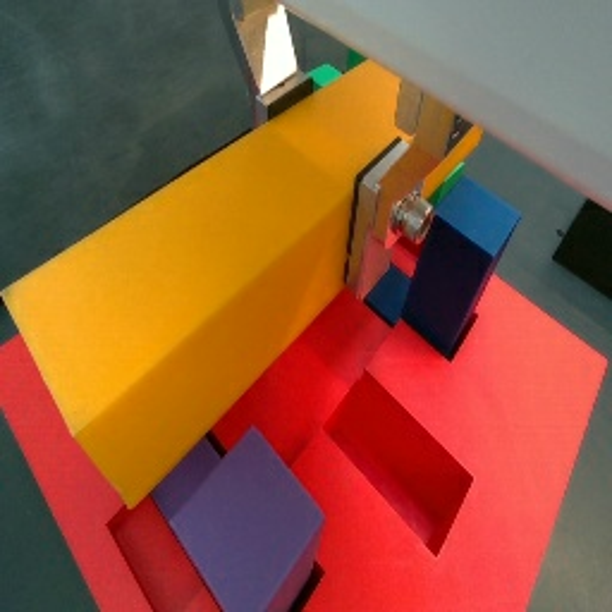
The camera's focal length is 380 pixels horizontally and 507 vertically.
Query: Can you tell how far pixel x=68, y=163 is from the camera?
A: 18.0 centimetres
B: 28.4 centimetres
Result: B: 28.4 centimetres
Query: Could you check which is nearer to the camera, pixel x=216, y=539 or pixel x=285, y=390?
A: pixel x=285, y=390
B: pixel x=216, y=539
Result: B: pixel x=216, y=539
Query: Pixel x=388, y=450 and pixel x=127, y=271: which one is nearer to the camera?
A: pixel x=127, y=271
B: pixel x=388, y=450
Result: A: pixel x=127, y=271
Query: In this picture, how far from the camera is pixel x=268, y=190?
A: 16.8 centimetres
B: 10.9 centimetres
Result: B: 10.9 centimetres
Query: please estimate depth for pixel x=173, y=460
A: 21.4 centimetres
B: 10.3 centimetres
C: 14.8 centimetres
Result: B: 10.3 centimetres
